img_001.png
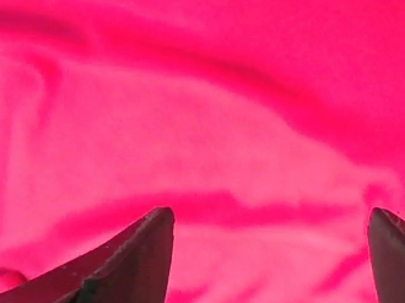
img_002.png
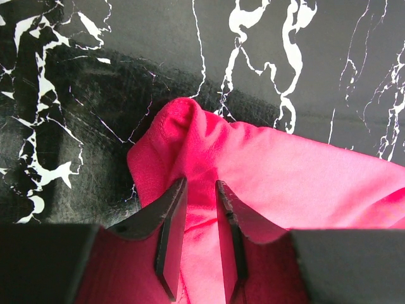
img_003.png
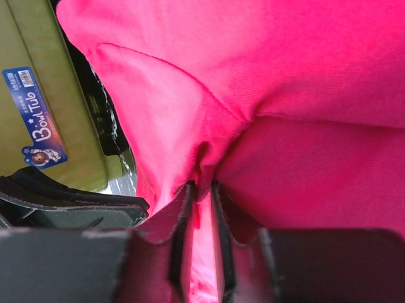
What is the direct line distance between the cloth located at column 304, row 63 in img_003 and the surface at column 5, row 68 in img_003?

12.9 inches.

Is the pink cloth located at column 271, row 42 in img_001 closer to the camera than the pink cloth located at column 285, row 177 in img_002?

Nope.

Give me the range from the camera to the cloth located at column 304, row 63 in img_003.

2.7 inches.

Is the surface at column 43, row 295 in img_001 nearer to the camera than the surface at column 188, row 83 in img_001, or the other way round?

The surface at column 43, row 295 in img_001.

